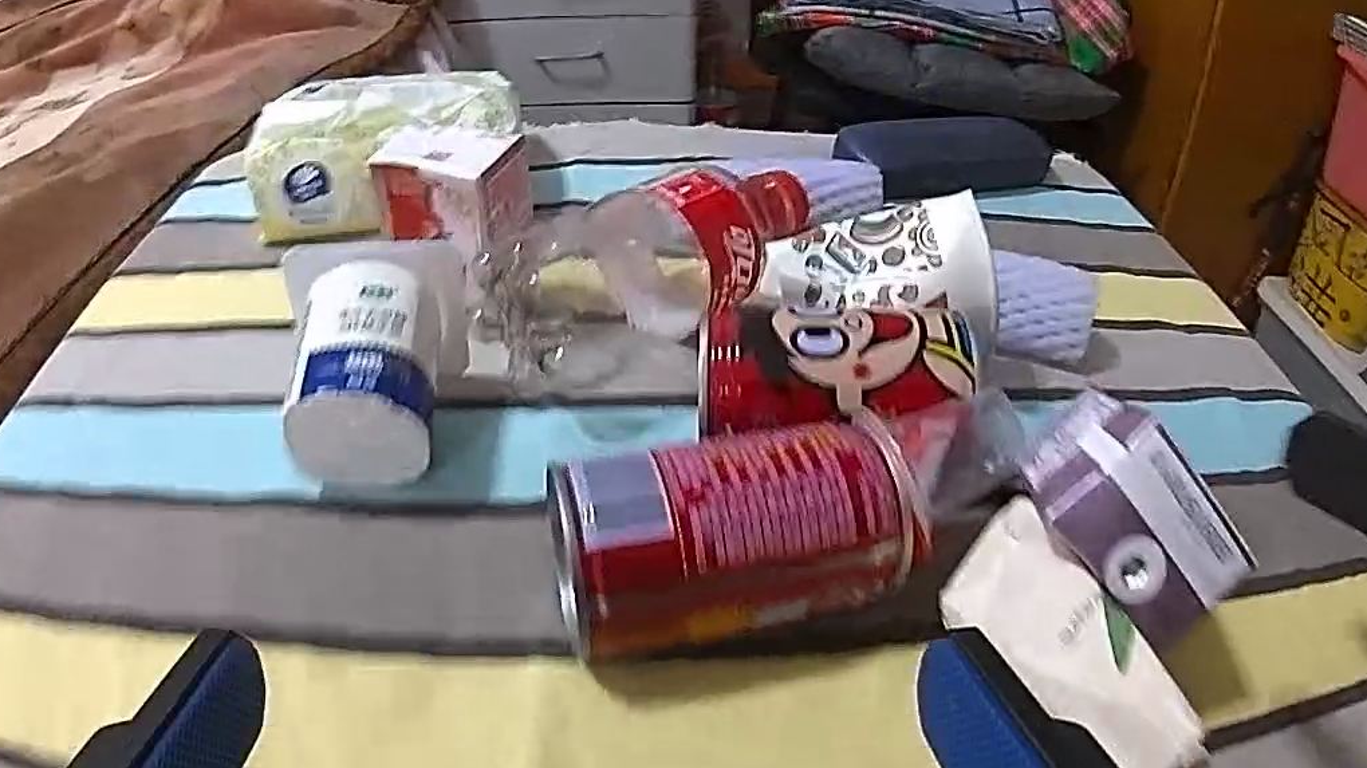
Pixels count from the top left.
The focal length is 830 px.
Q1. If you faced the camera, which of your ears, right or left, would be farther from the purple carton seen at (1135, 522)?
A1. right

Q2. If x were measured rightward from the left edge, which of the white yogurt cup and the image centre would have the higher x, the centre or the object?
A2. the centre

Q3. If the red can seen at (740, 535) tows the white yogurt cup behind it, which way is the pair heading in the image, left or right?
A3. right

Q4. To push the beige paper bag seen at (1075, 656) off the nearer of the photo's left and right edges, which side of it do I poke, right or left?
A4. left

